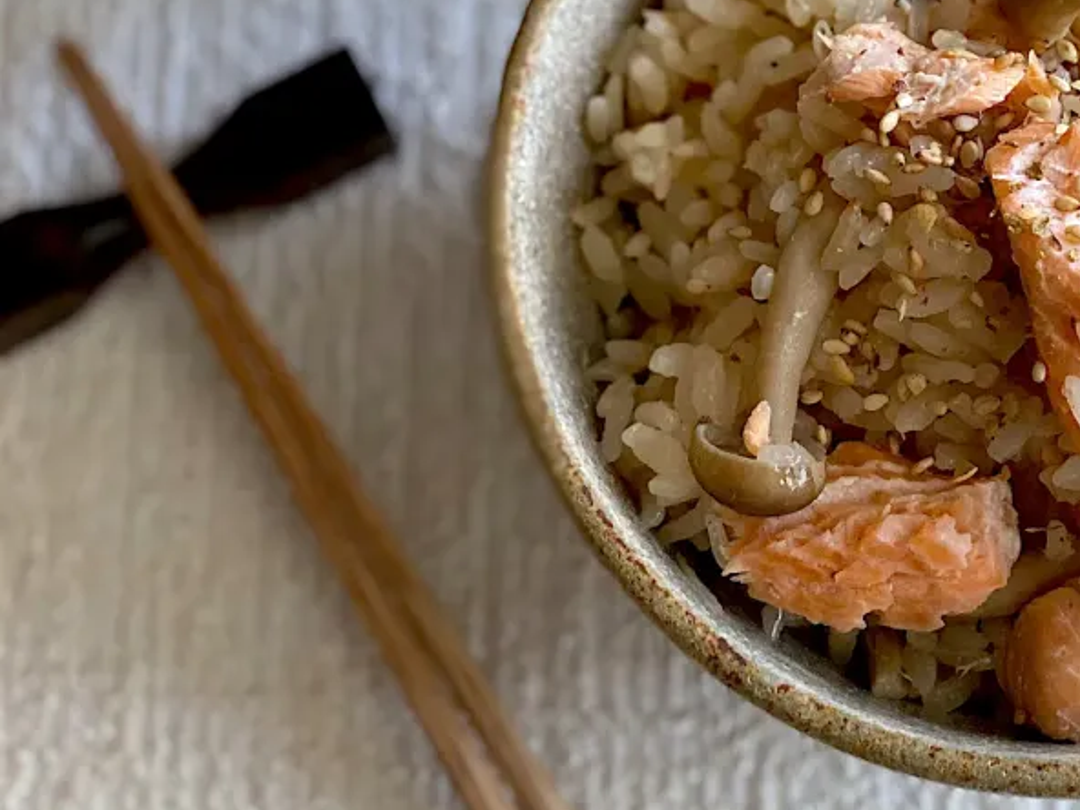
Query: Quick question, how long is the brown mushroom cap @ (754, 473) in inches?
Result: 0.6 inches
